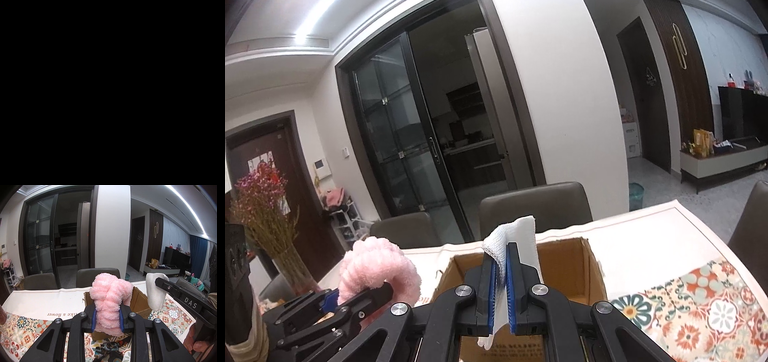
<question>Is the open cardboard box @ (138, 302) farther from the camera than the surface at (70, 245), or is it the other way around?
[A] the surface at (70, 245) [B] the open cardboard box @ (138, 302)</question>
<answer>[A]</answer>
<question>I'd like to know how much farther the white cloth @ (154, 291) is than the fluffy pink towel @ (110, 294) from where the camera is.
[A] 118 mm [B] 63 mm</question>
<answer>[B]</answer>
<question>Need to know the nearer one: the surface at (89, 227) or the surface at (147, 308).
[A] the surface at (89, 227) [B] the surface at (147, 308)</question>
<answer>[B]</answer>
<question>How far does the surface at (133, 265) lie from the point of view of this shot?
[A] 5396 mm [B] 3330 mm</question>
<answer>[B]</answer>
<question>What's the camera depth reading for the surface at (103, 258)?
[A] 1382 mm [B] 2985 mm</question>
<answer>[A]</answer>
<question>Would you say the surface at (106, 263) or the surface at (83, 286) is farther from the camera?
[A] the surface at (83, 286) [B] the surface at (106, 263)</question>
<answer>[B]</answer>
